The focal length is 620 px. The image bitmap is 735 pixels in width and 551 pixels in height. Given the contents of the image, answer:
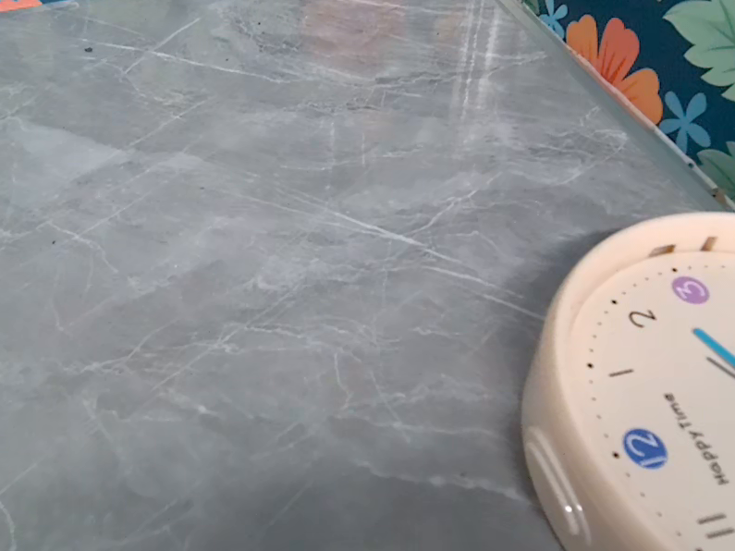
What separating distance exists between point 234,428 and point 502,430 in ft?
0.28

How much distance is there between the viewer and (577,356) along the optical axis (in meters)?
0.18

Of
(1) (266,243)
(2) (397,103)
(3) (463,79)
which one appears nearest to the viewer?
(1) (266,243)

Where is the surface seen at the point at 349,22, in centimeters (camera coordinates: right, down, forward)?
(-1.3, -14.6, 38.4)

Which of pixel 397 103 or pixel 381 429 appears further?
pixel 397 103

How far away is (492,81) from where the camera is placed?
349mm

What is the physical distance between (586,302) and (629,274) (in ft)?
0.06

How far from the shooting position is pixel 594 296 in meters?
0.20

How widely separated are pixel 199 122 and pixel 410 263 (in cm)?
13.3

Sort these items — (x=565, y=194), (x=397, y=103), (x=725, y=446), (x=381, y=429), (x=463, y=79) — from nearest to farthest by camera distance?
(x=725, y=446)
(x=381, y=429)
(x=565, y=194)
(x=397, y=103)
(x=463, y=79)

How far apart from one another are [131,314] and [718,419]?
185 mm

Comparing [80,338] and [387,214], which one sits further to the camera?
[387,214]

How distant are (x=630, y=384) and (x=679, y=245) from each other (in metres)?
0.06

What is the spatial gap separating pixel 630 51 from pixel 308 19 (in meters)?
0.19

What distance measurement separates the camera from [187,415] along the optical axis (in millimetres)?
199

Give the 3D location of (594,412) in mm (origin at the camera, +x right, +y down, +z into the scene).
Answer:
(57, 33, 175)

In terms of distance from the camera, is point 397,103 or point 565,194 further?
point 397,103

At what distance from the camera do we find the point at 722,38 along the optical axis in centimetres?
33.5

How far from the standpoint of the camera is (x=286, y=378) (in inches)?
8.35

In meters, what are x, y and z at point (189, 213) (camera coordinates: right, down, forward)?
(-0.077, -0.026, 0.261)

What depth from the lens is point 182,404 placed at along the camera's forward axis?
0.20 metres

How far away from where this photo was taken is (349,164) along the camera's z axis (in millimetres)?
290

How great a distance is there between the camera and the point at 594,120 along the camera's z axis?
1.075 ft
